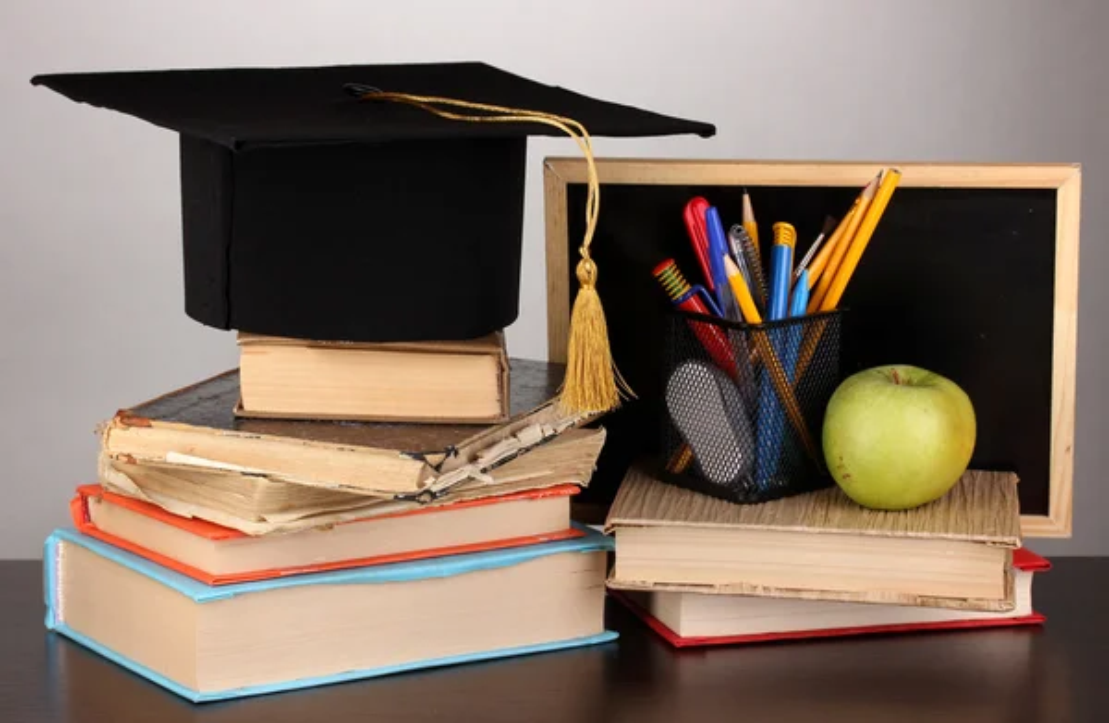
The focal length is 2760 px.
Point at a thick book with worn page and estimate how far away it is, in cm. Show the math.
Pixel: (322, 612)
Edges: (50, 624), (599, 607)
Size in pixels = √((599 − 50)² + (624 − 607)²) = 549 px
Actual size ≈ 24.4 cm
Depth = focal length × actual size / size in pixels = 2760 × 24.4 / 549 = 122.7 cm
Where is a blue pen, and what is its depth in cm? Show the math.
Pixel: (784, 352)
Edges: (766, 489), (786, 224)
Size in pixels = √((786 − 766)² + (489 − 224)²) = 266 px
Actual size ≈ 12.3 cm
Depth = focal length × actual size / size in pixels = 2760 × 12.3 / 266 = 127.6 cm
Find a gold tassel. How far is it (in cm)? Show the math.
Pixel: (586, 307)
Edges: (483, 104), (620, 400)
Size in pixels = √((620 − 483)² + (400 − 104)²) = 326 px
Actual size ≈ 15.1 cm
Depth = focal length × actual size / size in pixels = 2760 × 15.1 / 326 = 127.8 cm
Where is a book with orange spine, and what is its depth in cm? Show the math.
Pixel: (326, 540)
Edges: (85, 533), (581, 533)
Size in pixels = 581 − 85 = 496 px
Actual size ≈ 22.2 cm
Depth = focal length × actual size / size in pixels = 2760 × 22.2 / 496 = 123.5 cm
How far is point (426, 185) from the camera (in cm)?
124.5
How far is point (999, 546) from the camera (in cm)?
122.7
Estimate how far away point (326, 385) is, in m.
1.266
